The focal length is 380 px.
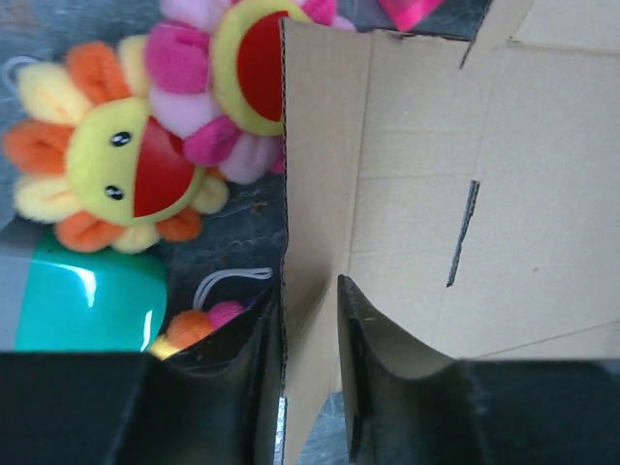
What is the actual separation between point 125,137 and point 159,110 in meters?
0.012

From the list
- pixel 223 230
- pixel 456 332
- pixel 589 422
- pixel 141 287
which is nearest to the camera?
pixel 589 422

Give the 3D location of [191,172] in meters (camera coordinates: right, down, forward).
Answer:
(-0.039, -0.019, 0.119)

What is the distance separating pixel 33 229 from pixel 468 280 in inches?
7.80

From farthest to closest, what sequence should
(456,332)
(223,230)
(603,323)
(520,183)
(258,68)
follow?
1. (603,323)
2. (456,332)
3. (520,183)
4. (223,230)
5. (258,68)

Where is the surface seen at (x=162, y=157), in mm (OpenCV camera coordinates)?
(-45, -22, 111)

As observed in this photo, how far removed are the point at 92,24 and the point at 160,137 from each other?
0.038 meters

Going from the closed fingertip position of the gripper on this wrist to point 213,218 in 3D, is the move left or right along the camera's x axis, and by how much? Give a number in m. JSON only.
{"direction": "left", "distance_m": 0.037}

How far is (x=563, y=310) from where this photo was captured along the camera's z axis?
0.256 meters

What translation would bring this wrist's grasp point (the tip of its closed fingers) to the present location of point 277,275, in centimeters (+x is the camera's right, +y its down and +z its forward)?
(-1.5, 0.0, 1.7)

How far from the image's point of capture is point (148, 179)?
11.2cm

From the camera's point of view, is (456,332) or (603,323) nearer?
(456,332)

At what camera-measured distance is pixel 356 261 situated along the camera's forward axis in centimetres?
17.8

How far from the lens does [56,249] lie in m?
0.115

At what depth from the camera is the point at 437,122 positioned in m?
0.160

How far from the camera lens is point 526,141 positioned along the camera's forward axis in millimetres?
181

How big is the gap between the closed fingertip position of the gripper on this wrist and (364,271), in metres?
0.042

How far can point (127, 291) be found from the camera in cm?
12.6

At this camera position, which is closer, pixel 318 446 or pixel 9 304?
pixel 9 304

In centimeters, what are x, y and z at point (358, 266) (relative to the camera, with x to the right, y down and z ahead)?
(2.0, 1.6, 18.0)

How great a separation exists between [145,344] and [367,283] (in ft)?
0.332

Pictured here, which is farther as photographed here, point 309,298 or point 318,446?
point 318,446

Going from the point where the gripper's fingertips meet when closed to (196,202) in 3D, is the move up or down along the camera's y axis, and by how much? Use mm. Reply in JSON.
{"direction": "up", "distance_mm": 29}

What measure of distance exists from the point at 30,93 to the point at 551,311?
29.1 cm

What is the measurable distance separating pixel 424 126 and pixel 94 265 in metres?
0.134

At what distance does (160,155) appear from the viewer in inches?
4.33

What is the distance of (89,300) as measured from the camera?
12.2 centimetres
